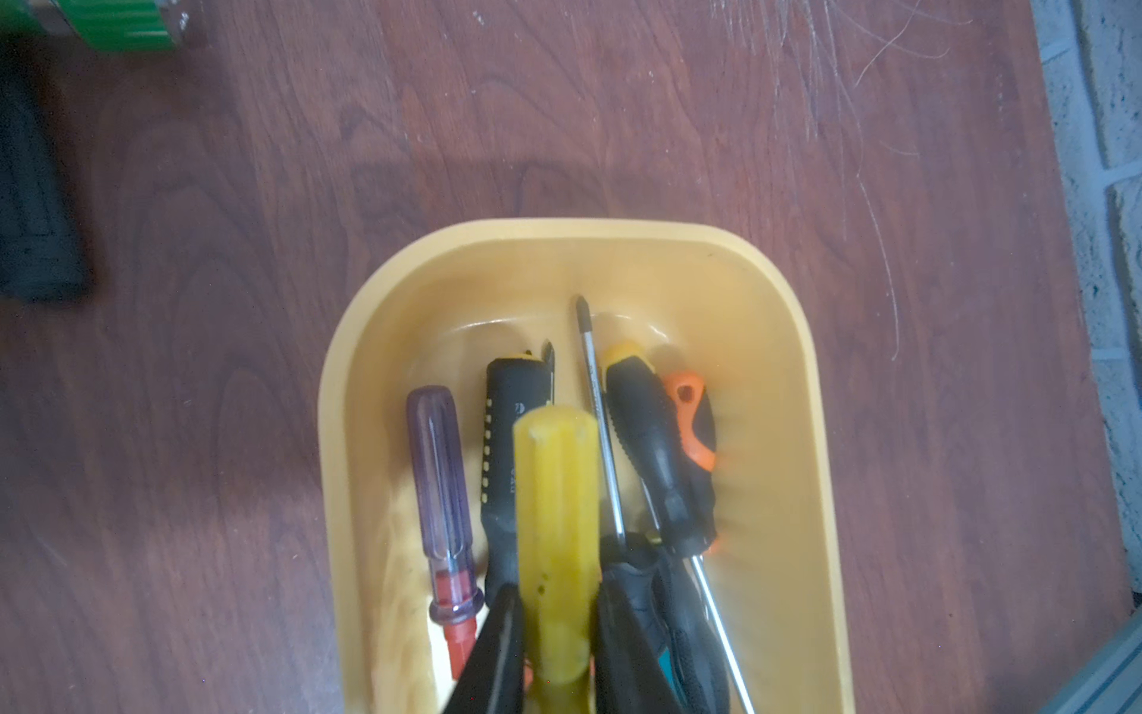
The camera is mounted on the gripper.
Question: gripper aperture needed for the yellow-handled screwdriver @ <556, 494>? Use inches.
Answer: Maybe 0.6 inches.

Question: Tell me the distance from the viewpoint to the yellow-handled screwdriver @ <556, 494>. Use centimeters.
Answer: Maybe 6.6 centimeters.

